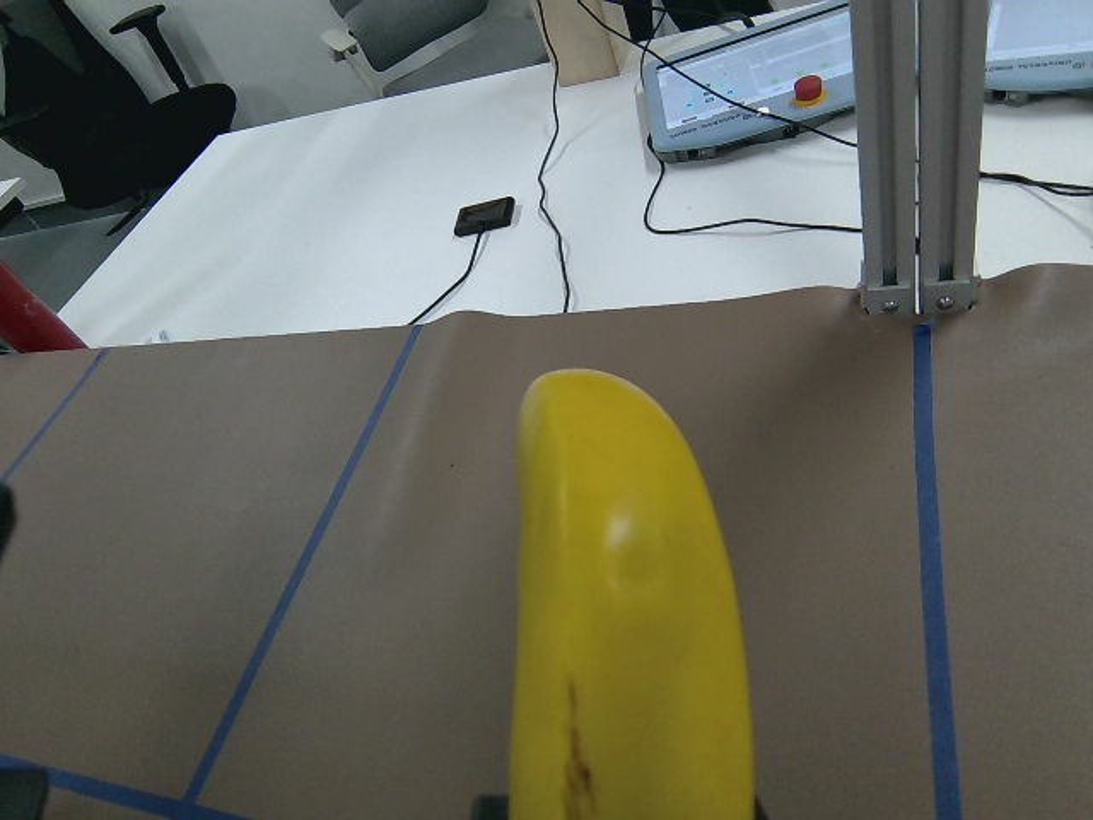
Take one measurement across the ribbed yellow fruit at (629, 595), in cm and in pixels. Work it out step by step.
Actual size ≈ 3.9 cm
Edges: (520, 595), (735, 595)
Size in pixels = 735 − 520 = 215 px
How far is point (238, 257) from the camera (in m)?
1.13
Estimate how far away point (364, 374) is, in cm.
67.3
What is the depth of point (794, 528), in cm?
44.5
